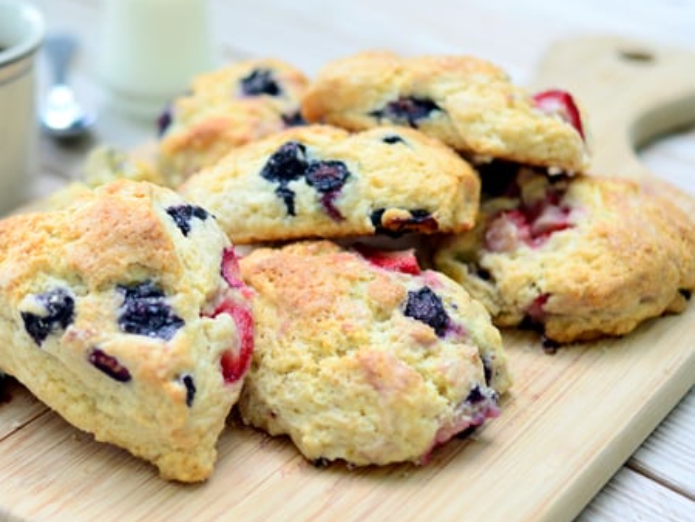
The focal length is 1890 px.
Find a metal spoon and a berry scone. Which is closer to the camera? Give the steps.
Metal spoon: pixel (62, 93), depth ≈ 78.0 cm
Berry scone: pixel (122, 320), depth ≈ 54.1 cm
Depths: 54.1 < 78.0
Closer to the camera: berry scone
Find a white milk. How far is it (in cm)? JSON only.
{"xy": [155, 22], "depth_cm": 77.1}
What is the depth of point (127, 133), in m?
0.77
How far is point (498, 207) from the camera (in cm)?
61.6
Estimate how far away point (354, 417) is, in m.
0.54
